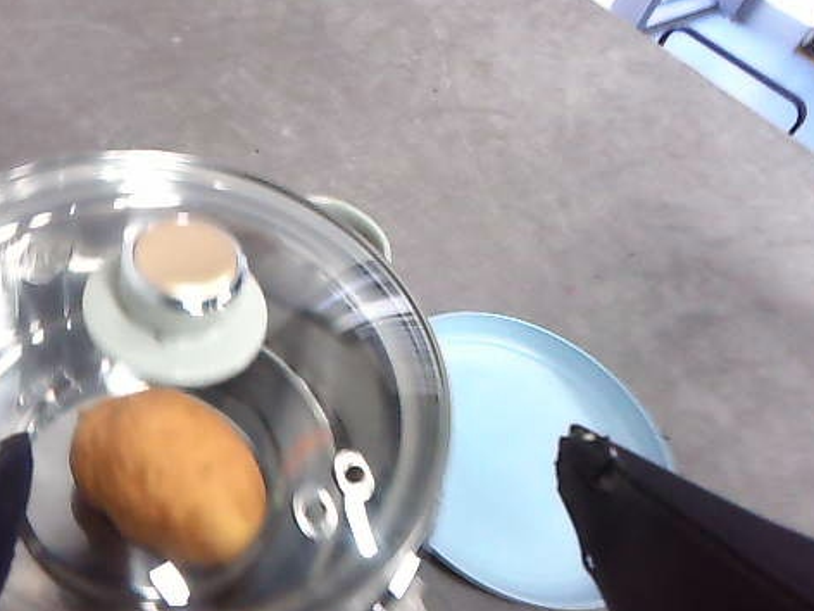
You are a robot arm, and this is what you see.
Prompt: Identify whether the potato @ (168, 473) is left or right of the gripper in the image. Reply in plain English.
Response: Left.

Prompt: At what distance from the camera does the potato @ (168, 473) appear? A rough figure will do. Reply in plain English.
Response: Estimated at 33 cm.

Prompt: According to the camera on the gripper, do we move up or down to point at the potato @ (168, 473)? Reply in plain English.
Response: I'd say down.

